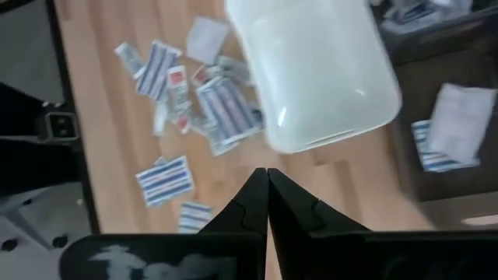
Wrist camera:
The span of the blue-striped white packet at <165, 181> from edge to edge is 5.1 centimetres.
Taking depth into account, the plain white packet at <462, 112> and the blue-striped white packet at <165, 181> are 40.3 centimetres apart.
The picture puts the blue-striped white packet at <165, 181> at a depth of 39.0 centimetres.
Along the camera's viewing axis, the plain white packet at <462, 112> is 29.6 centimetres out.
